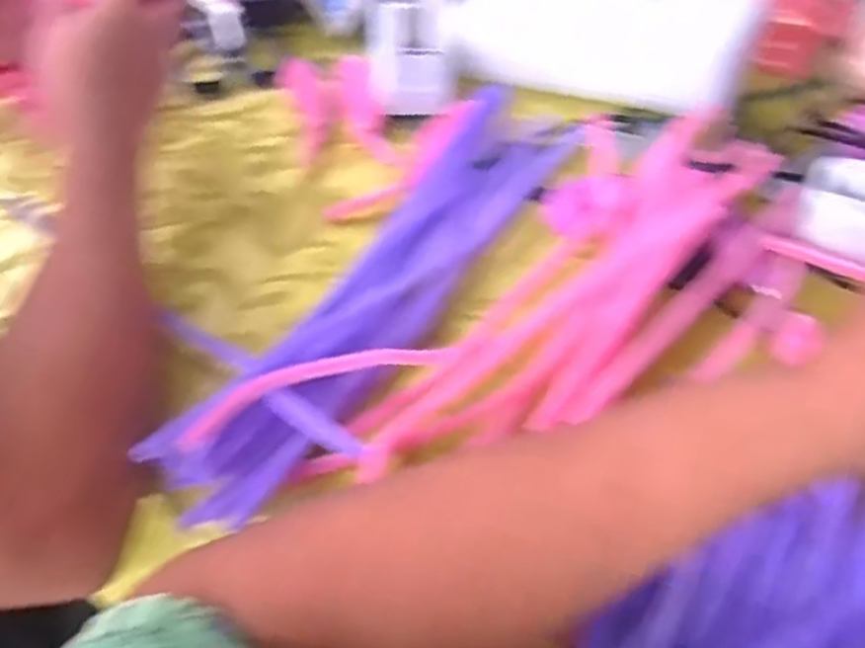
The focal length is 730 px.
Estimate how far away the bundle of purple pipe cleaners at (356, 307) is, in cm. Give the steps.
Opposite edges: (571, 128), (185, 525)
Actual size ≈ 27.8 cm
Size in the image = sqrt((571 - 185)^2 + (525 - 128)^2) = 554 px
Distance = focal length * actual size / size in the image = 730 * 27.8 / 554 = 36.6 cm
